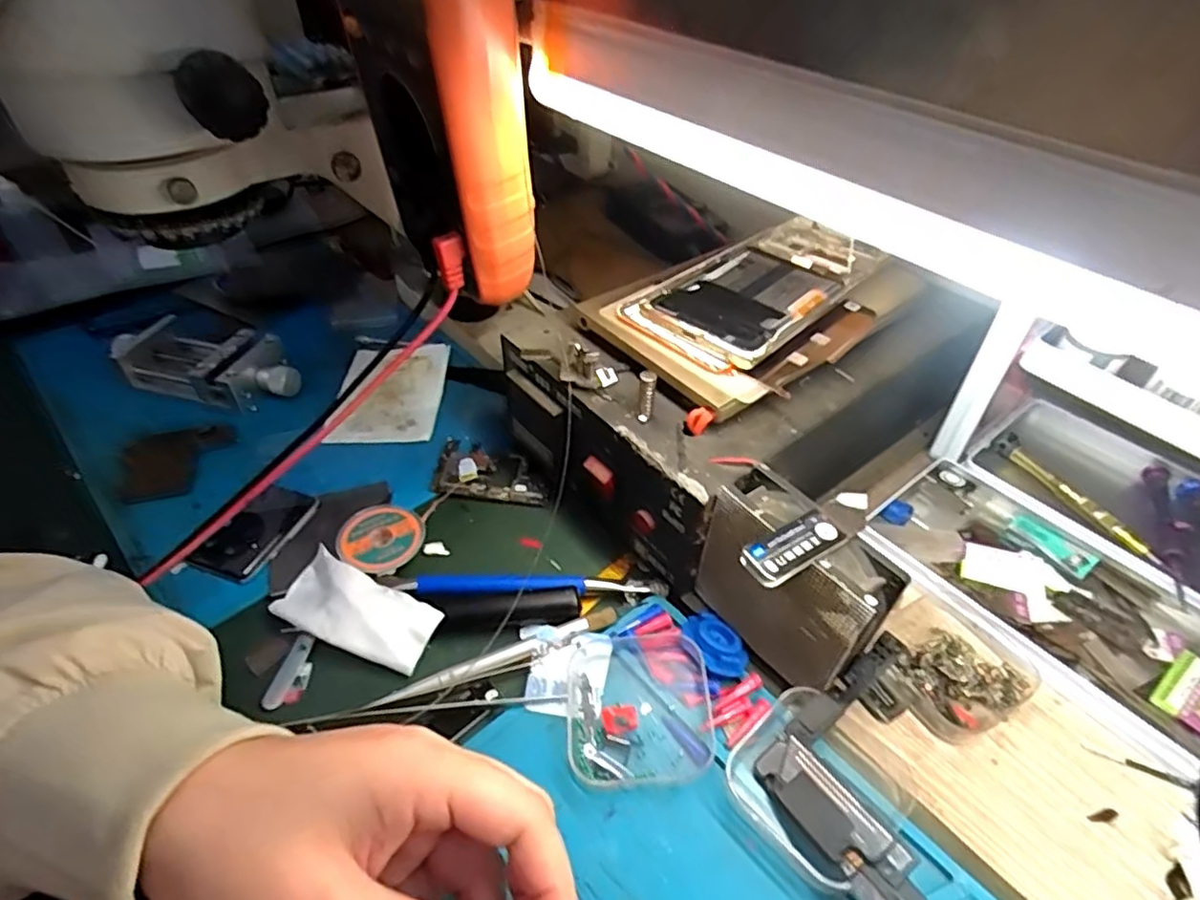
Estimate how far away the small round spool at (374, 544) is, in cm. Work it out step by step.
Edge pixels: (335, 540), (424, 540)
Real size across the view ≈ 4.9 cm
Size in the image = 424 - 335 = 89 px
Focal length ≈ 640 px
Depth = focal length × real size / size in the image = 640 × 4.9 / 89 = 35.2 cm
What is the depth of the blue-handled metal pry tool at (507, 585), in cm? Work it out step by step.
Edge pixels: (385, 583), (658, 585)
Real size across the view ≈ 14.5 cm
Size in the image = √((658 - 385)² + (585 - 583)²) = 273 px
Depth = focal length × real size / size in the image = 640 × 14.5 / 273 = 34.0 cm
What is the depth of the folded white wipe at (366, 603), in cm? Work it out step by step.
Edge pixels: (295, 579), (423, 651)
Real size across the view ≈ 7.5 cm
Size in the image = √((423 - 295)² + (651 - 579)²) = 147 px
Depth = focal length × real size / size in the image = 640 × 7.5 / 147 = 32.7 cm
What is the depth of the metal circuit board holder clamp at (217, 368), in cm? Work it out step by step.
Edge pixels: (110, 346), (302, 379)
Real size across the view ≈ 13.9 cm
Size in the image = √((302 - 110)² + (379 - 346)²) = 195 px
Depth = focal length × real size / size in the image = 640 × 13.9 / 195 = 45.6 cm
